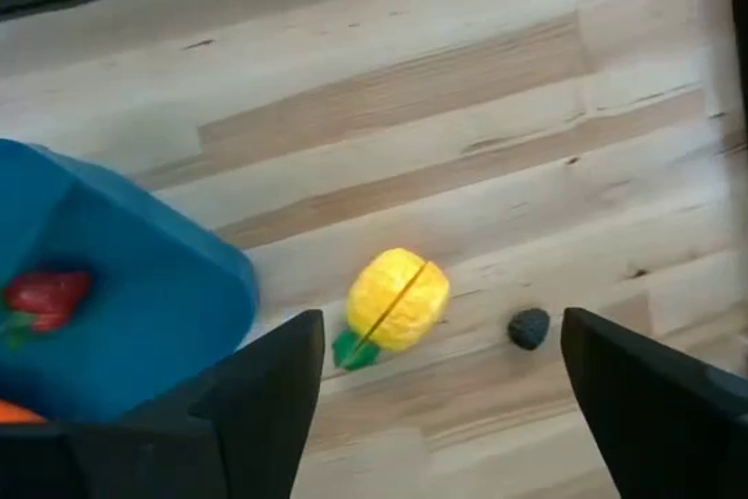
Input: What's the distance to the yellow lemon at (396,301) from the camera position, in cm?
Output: about 22.6 centimeters
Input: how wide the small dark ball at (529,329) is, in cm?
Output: about 2.6 centimeters
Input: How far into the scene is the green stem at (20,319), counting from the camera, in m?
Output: about 0.211 meters
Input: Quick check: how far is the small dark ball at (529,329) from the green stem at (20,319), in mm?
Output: about 264 millimeters
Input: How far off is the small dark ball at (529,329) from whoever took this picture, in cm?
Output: about 26.9 centimeters
